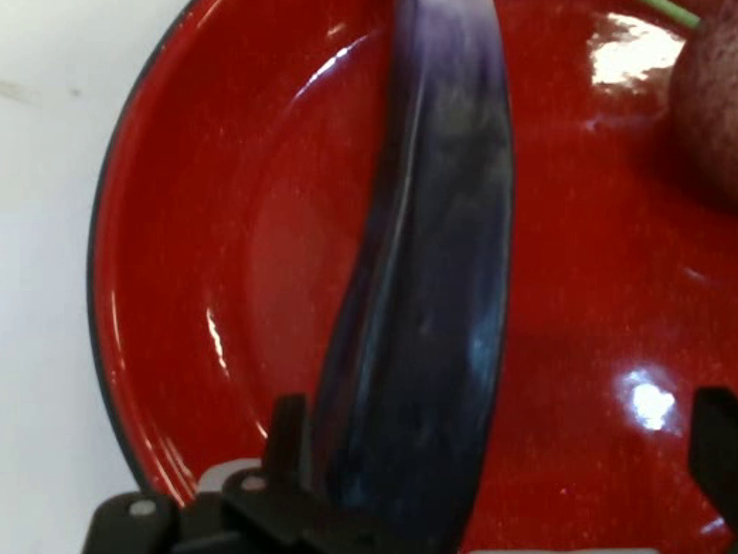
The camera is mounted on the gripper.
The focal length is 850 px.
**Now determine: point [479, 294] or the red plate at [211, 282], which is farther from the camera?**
Farther: the red plate at [211, 282]

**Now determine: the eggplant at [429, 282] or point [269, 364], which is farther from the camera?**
Farther: point [269, 364]

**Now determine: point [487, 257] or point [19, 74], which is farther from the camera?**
Farther: point [19, 74]

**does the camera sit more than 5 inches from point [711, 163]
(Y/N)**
Y.

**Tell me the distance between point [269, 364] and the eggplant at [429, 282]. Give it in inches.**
Roughly 2.5 inches in a straight line.

